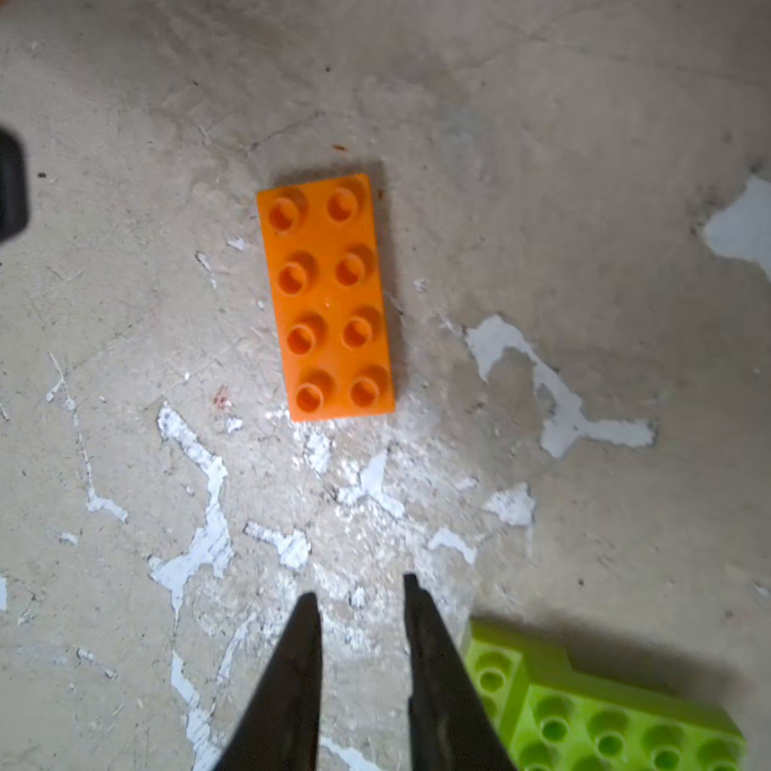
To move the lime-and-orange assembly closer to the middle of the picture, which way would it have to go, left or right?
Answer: Left.
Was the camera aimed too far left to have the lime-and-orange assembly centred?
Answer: Yes.
